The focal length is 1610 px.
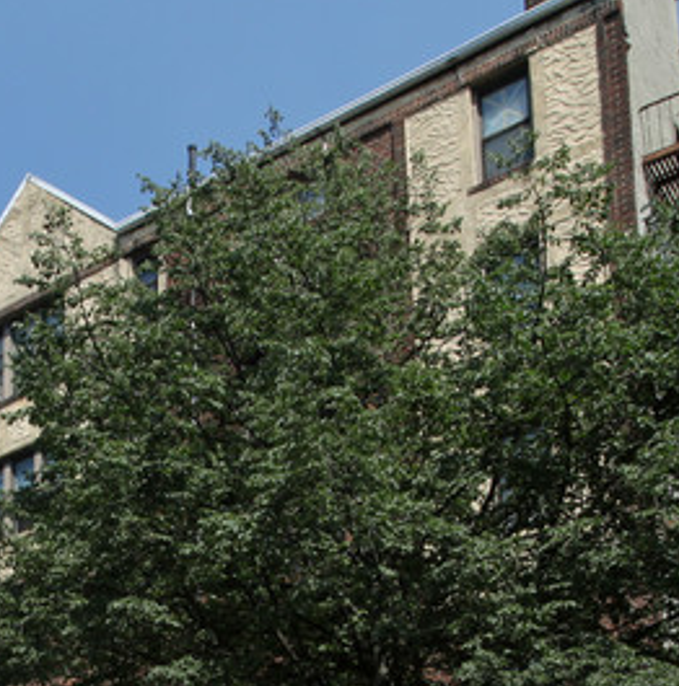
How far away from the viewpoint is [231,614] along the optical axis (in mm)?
14384

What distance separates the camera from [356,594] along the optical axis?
45.5 feet

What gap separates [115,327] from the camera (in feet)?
54.4

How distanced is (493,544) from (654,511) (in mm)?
1468

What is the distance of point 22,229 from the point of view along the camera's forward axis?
3448 centimetres

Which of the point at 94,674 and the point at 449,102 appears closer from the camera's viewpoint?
the point at 94,674

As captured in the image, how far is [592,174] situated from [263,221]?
3306 millimetres

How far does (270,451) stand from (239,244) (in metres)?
3.19

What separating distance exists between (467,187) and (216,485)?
14004 mm

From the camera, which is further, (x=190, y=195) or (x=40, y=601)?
(x=190, y=195)

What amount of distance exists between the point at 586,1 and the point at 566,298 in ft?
42.6

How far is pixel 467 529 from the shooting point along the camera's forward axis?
47.8 ft

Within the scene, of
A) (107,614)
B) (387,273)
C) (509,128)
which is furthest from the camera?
(509,128)

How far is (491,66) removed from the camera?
27.6 m

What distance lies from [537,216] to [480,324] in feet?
6.38

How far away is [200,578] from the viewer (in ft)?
45.6

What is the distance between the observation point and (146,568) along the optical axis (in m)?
14.2

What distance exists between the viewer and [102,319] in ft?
56.2

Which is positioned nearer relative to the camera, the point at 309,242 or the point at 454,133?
the point at 309,242

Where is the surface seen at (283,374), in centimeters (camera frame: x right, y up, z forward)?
(-51, -28, 1464)

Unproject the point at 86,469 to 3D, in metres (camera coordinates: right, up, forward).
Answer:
(-2.38, -1.18, 15.03)

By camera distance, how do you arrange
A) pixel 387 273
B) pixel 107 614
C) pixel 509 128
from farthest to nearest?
1. pixel 509 128
2. pixel 387 273
3. pixel 107 614

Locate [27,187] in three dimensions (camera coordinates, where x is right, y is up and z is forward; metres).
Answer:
(-6.76, 3.37, 35.01)
